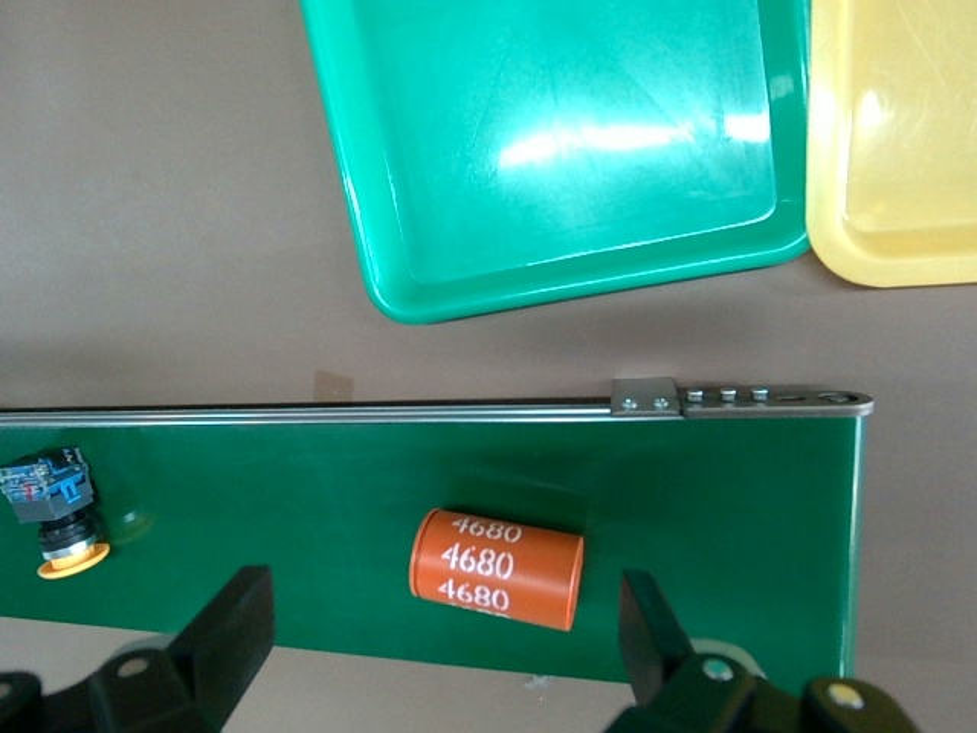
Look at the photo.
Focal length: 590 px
Query: To reach the green tray at pixel (538, 151), which way would the yellow tray at pixel (893, 61) need to slide across the image, right or left?
Result: left
Query: vertically in the picture, does the orange cylinder go down or up to reach the yellow tray at pixel (893, 61)?
Result: up
Query: Quick one: in the image, is the yellow tray at pixel (893, 61) right of the orange cylinder or left of it?
Result: right
